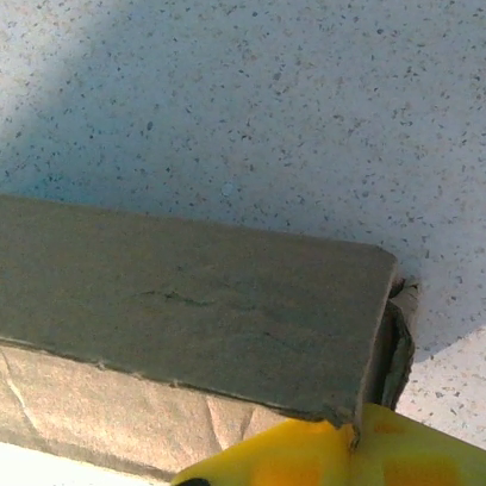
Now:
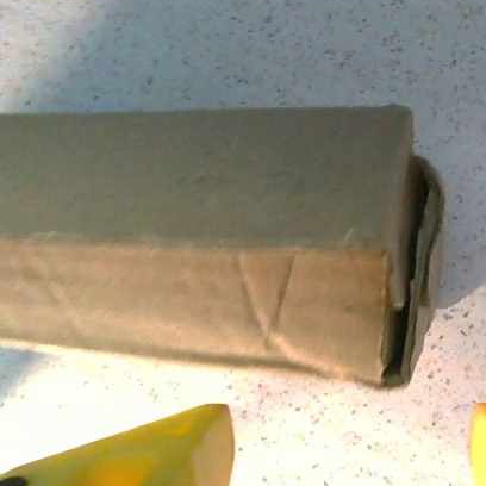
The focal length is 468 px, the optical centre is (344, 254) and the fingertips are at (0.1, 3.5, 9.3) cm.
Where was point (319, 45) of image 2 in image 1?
[328, 110]
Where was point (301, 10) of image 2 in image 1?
[312, 71]
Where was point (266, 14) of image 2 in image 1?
[275, 71]
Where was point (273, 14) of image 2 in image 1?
[282, 72]
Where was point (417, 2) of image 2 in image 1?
[431, 77]
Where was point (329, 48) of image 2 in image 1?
[338, 113]
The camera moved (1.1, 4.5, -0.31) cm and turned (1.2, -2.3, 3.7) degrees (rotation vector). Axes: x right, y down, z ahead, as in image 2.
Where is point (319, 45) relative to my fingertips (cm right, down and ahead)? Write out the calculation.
Match in image 1: (328, 110)
Lens distortion: small
Corrected for the turn = (328, 110) rotated by (-1.2, 2.3, -3.7) degrees = (338, 122)
Parallax in y = 122 − 45 = 77 px
Pixels from centre = 122 − 254 = -132 px
Depth = (focal length × move down − pixels from centre × move ahead) ÷ parallax = (468 × 4.5 − (-132) × (-0.31)) ÷ 77 = (2106 − 40.92) ÷ 77 = 2065.08 ÷ 77 = 26.8 cm
Right of the camera = (x − centre x) × depth ÷ focal length = (319 − 344) × 26.8 ÷ 468 = -1.4 cm
Down from the camera = (y − centre y) × depth ÷ focal length = (45 − 254) × 26.8 ÷ 468 = -12.0 cm
From the fingertips = (right, down, depth) − fingertips = (-1.4, -12.0, 26.8) − (0.1, 3.5, 9.3) = (-1.5, -15.5, 17.5) cm
Between the fingers? no
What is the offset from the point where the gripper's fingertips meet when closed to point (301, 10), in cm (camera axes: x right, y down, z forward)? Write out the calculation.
Match in image 1: (312, 71)
Lens distortion: small
Corrected for the turn = (312, 71) rotated by (-1.2, 2.3, -3.7) degrees = (320, 84)
Parallax in y = 84 − 10 = 74 px
Pixels from centre = 84 − 254 = -170 px
Depth = (focal length × move down − pixels from centre × move ahead) ÷ parallax = (468 × 4.5 − (-170) × (-0.31)) ÷ 74 = (2106 − 52.7) ÷ 74 = 2053.3 ÷ 74 = 27.7 cm
Right of the camera ≈ -2.6 cm
Down from the camera ≈ -14.6 cm
From the fingertips = (right, down, depth) − fingertips = (-2.6, -14.6, 27.7) − (0.1, 3.5, 9.3) = (-2.7, -18.1, 18.4) cm
Between the fingers? no
